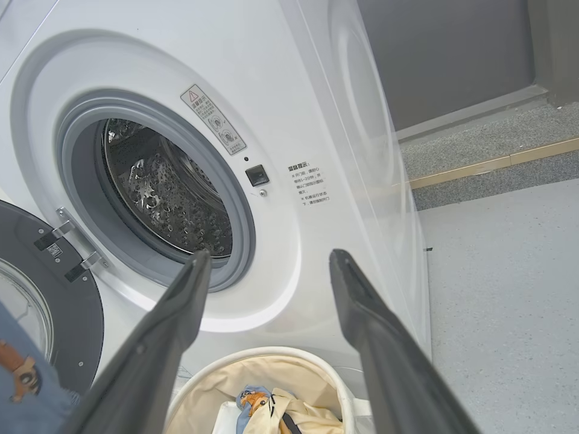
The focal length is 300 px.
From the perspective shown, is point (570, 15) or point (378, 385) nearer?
point (378, 385)

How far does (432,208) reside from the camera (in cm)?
96.5

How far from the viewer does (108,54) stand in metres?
0.31

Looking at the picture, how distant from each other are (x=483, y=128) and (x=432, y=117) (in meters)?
0.18

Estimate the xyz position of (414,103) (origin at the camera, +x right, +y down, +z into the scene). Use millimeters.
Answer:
(459, -421, 1120)

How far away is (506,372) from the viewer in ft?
1.67

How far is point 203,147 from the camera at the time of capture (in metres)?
0.34

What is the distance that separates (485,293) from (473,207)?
0.33 m

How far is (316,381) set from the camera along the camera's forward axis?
1.499 ft

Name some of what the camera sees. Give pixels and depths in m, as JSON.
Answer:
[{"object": "washing machine door", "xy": [8, 223], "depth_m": 0.430}]

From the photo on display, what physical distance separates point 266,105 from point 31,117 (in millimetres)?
375

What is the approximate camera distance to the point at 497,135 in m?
0.94

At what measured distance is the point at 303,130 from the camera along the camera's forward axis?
0.906 feet

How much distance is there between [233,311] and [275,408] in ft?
0.55

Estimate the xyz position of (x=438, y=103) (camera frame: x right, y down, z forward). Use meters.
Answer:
(0.539, -0.413, 1.108)

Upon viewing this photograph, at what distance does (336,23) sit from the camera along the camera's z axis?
1.248 feet

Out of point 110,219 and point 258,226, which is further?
point 110,219

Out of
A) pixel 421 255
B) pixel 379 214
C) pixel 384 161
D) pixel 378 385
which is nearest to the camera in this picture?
pixel 378 385
